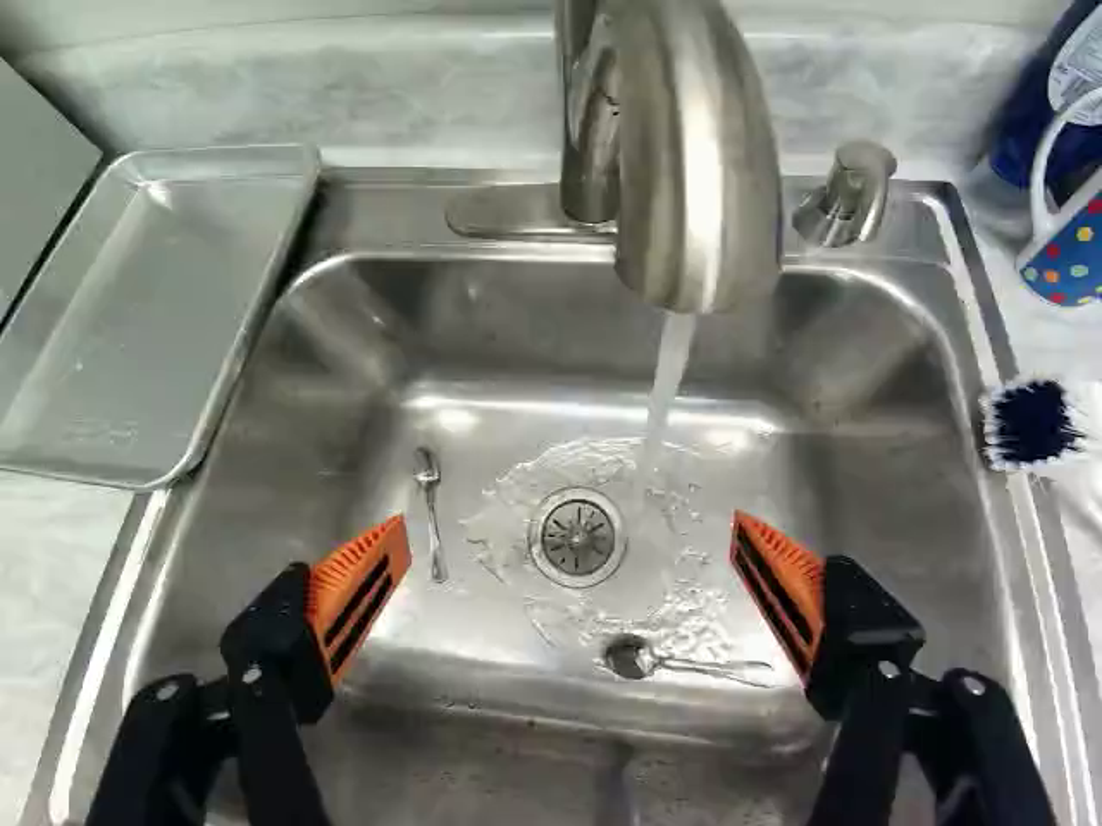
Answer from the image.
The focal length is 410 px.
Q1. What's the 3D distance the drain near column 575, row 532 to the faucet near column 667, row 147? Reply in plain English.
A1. I get 397 mm.

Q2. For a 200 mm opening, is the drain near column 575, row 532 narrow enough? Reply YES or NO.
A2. YES

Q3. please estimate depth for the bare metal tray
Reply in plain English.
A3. The bare metal tray sits about 309 mm away.

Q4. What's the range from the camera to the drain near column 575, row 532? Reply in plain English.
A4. The camera is 456 mm from the drain near column 575, row 532.

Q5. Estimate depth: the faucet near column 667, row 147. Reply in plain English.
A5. Looks like 109 mm.

